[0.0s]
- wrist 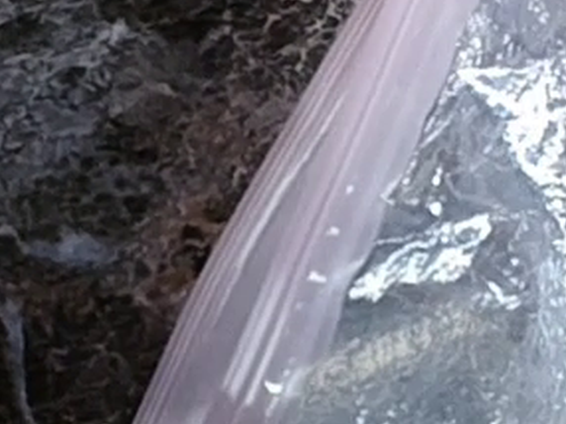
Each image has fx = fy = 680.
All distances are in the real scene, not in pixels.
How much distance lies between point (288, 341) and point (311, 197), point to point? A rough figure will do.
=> 1 inch
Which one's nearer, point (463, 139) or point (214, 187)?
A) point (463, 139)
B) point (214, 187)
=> B
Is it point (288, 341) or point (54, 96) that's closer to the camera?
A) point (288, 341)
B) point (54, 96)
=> B
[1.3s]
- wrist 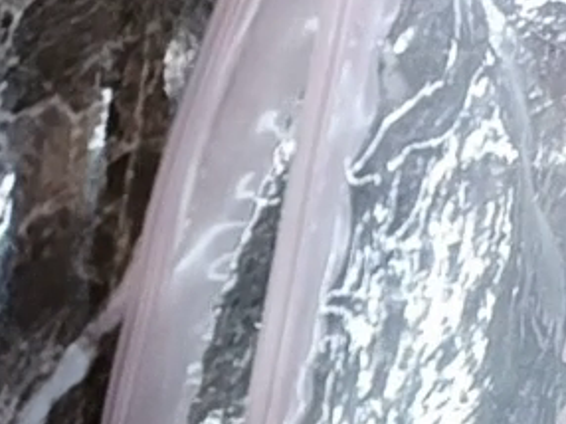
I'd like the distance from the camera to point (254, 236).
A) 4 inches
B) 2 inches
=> A
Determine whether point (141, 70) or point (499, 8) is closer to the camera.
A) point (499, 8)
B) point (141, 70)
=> B
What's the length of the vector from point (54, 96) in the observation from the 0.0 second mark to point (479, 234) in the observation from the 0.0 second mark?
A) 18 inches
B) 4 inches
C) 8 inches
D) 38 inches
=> B
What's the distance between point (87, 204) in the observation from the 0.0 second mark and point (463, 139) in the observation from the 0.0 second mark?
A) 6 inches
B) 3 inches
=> B
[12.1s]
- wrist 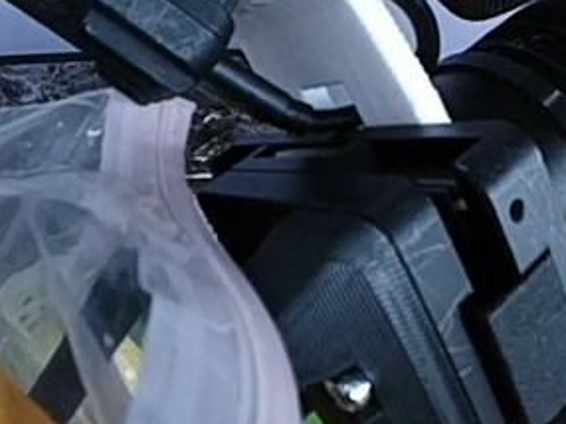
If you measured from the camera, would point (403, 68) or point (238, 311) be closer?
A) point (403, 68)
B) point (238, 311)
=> B
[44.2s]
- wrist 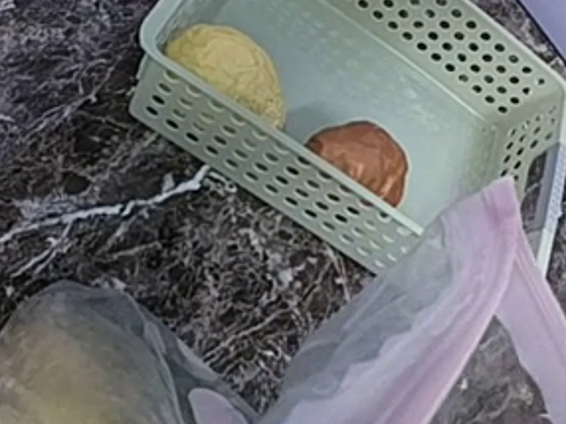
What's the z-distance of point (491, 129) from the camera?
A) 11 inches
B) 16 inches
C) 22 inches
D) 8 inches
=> C
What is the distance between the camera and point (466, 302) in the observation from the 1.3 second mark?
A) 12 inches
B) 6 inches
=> B
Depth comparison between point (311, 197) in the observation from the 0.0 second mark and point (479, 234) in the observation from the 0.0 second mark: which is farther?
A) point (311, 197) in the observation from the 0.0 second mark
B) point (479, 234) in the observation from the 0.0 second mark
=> B
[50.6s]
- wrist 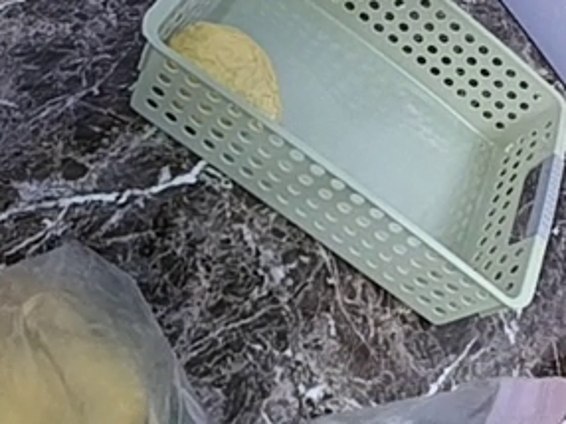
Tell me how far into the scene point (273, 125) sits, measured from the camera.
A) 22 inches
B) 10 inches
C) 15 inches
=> C
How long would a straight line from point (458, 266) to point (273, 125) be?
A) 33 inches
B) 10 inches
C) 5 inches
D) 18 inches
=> C
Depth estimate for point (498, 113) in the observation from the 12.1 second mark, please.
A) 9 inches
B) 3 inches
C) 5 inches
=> C
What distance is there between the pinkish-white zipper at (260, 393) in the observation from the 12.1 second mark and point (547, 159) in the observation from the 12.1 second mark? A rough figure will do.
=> 3 inches
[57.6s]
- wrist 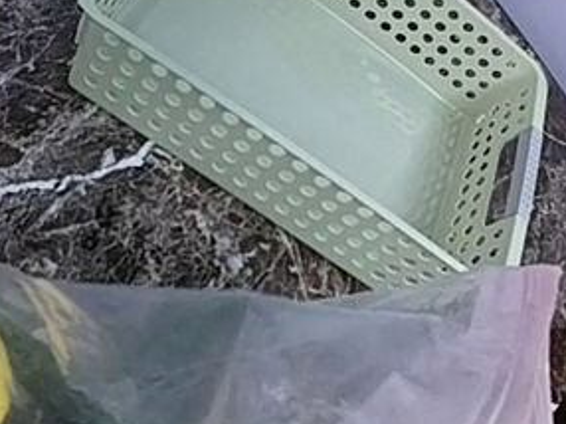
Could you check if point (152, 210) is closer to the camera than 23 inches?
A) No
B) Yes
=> B
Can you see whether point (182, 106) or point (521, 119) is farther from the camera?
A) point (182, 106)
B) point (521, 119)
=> B
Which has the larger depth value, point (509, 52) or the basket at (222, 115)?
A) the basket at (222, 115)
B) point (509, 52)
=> B
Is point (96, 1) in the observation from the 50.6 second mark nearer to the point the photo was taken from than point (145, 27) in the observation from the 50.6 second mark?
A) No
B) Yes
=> A
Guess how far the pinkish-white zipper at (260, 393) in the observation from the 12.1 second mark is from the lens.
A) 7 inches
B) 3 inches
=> B
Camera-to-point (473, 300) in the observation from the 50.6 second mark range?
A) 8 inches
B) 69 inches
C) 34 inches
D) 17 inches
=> D
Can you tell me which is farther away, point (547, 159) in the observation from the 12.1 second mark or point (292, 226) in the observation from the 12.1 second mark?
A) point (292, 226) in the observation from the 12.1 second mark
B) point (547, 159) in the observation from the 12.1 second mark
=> B
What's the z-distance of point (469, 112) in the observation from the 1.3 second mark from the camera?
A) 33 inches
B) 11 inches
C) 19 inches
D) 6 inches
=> D
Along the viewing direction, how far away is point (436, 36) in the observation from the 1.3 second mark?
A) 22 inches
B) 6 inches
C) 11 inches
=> B
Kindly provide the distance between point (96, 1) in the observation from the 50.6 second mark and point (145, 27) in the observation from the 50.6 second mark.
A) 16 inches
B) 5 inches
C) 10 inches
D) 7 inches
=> B
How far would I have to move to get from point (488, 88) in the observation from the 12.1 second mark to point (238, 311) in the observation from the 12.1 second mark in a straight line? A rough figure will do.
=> 3 inches
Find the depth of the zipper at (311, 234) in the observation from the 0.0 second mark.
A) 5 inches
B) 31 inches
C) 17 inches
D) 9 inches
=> A
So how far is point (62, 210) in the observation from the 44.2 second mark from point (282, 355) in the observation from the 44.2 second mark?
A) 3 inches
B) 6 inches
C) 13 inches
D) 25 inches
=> B
